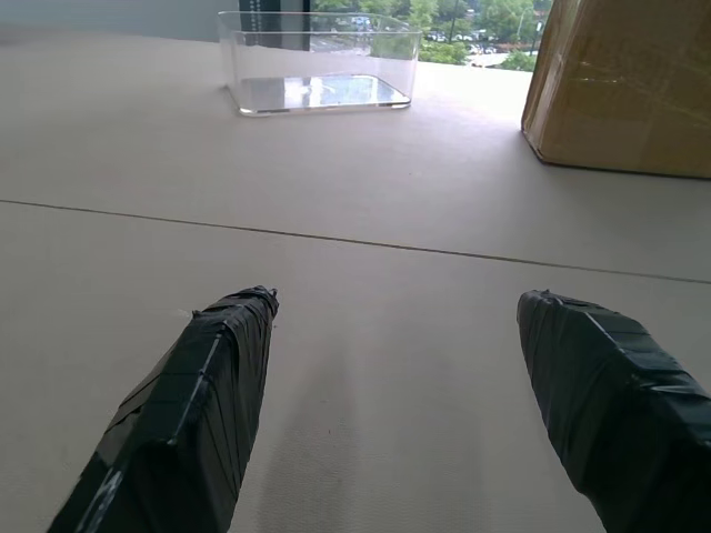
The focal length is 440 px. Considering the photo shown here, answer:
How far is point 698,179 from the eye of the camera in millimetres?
304

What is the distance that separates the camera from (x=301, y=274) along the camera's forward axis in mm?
190

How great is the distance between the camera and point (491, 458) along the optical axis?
4.89 inches

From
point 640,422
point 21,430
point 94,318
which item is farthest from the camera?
point 94,318

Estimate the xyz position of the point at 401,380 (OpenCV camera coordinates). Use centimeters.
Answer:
(1.7, 3.8, 14.6)

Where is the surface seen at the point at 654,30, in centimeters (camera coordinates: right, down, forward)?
(18.1, -14.0, 25.6)

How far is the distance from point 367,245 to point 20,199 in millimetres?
183

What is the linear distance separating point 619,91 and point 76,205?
0.33 metres

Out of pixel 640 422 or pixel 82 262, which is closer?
pixel 640 422

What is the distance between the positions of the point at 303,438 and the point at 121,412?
0.250ft

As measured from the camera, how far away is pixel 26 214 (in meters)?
0.22

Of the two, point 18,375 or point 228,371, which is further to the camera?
point 18,375

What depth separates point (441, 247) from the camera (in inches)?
8.38

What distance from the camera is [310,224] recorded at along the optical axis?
0.22 meters

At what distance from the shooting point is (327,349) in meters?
0.16

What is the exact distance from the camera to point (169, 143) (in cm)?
29.6

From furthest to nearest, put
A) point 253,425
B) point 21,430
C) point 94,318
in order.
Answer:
point 94,318 → point 21,430 → point 253,425

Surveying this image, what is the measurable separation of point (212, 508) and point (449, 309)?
0.13 m

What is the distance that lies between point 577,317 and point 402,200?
180 mm

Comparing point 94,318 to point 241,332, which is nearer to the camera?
point 241,332

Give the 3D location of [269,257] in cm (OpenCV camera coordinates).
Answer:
(-3.6, -0.4, 19.8)

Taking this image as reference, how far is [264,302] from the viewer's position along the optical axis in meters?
0.10

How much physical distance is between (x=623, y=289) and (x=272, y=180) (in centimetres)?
19.1
